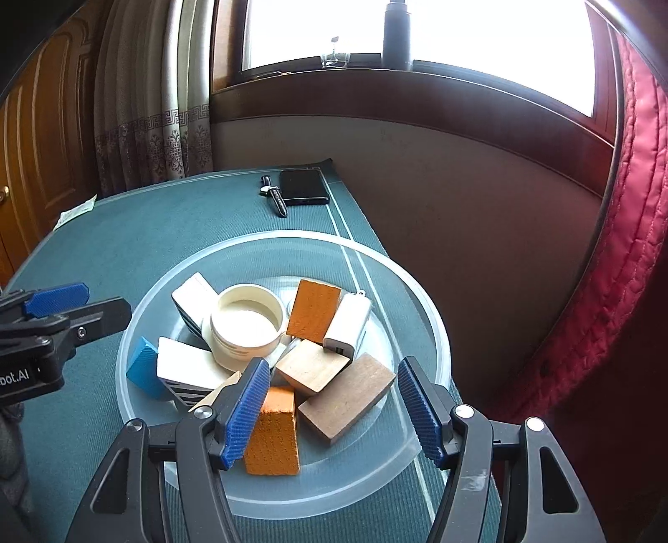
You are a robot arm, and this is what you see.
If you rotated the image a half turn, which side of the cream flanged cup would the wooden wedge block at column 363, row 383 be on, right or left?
left
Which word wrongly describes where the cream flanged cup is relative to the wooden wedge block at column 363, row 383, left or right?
right
